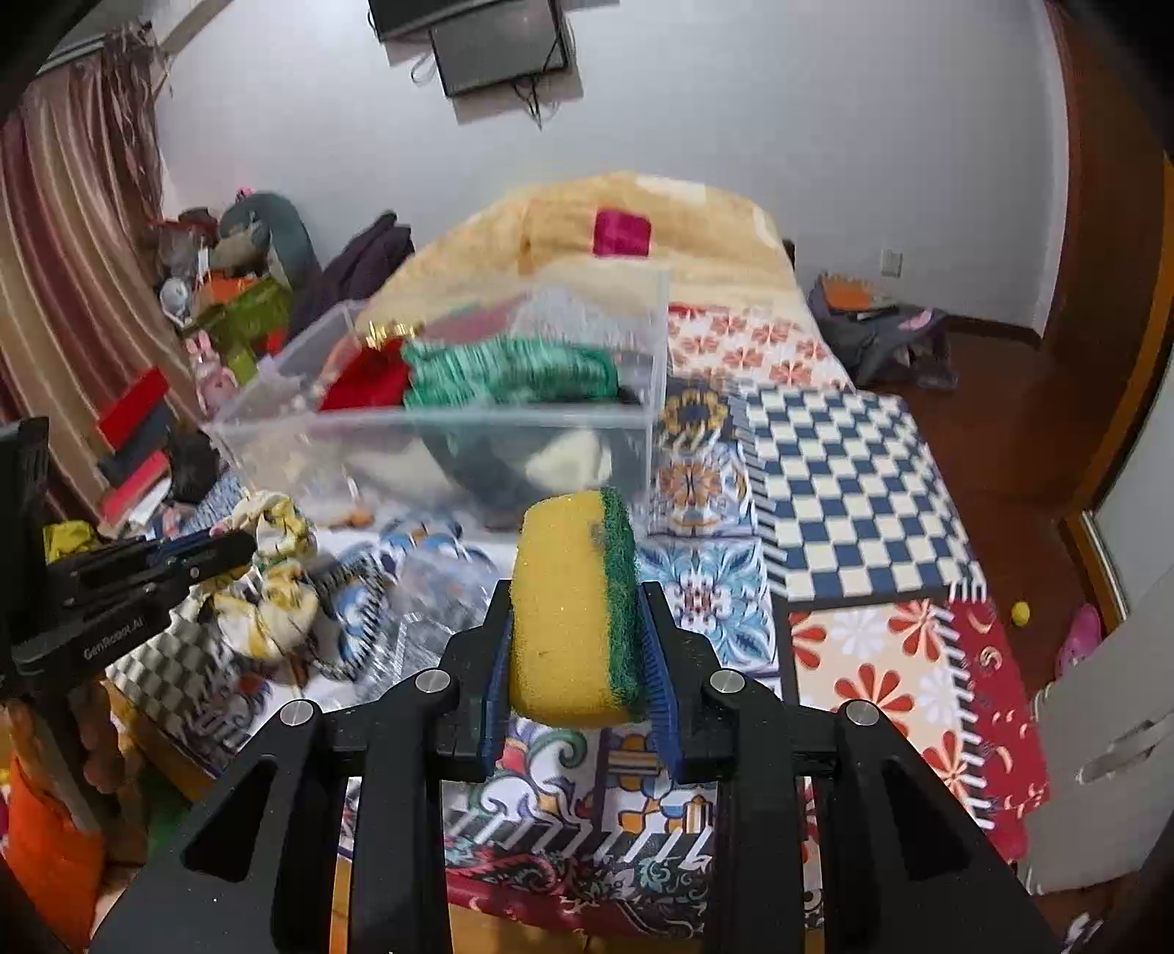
Edge to edge, the yellow sponge spans 29 mm.
The z-distance from the camera to the yellow sponge is 105 mm.
